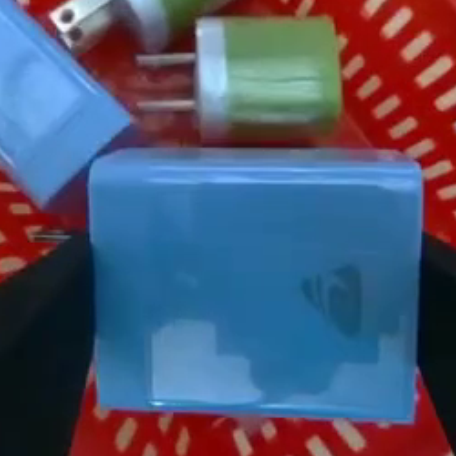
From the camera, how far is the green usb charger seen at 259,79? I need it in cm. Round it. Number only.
14
